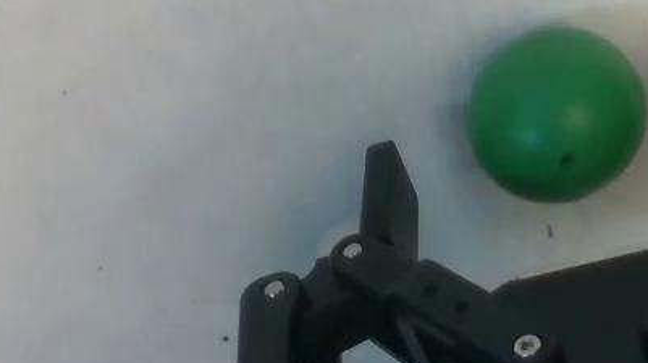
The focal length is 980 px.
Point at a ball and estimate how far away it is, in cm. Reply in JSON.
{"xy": [558, 112], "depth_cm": 22.1}
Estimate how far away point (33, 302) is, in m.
0.315
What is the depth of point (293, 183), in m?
0.283
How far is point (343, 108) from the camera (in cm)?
26.8
